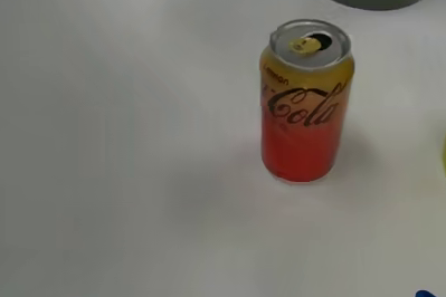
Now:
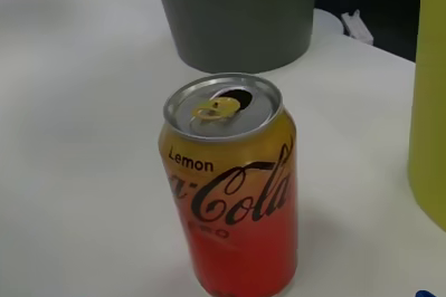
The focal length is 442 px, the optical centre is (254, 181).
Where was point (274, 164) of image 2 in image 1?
[327, 94]
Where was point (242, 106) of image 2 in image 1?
[322, 47]
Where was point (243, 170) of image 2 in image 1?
[305, 91]
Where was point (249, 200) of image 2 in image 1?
[305, 112]
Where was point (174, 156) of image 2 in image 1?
[266, 69]
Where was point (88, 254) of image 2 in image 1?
[194, 115]
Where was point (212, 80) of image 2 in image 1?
[309, 22]
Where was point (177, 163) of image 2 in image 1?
[267, 73]
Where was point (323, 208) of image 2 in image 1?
[369, 137]
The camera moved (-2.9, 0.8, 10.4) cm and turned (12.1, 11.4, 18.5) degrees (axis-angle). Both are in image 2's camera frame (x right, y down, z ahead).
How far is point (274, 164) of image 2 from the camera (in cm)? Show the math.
In image 1: (327, 94)
Lens distortion: small
Corrected for the turn = (327, 94) rotated by (-12.1, -11.4, -18.5) degrees = (223, 183)
Parallax in x = 223 − 274 = -51 px
Pixels from centre = 223 − 254 = -31 px
Depth = (focal length × move right − pixels from centre × move ahead) ÷ parallax = (442 × (-2.9) − (-31) × 10.4) ÷ (-51) = (-1281.8 − (-322.4)) ÷ (-51) = -959.4 ÷ (-51) = 18.8 cm
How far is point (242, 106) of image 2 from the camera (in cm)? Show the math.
In image 1: (322, 47)
Lens distortion: small
Corrected for the turn = (322, 47) rotated by (-12.1, -11.4, -18.5) degrees = (204, 143)
Parallax in x = 204 − 242 = -38 px
Pixels from centre = 204 − 254 = -50 px
Depth = (focal length × move right − pixels from centre × move ahead) ÷ parallax = (442 × (-2.9) − (-50) × 10.4) ÷ (-38) = (-1281.8 − (-520)) ÷ (-38) = -761.8 ÷ (-38) = 20.0 cm
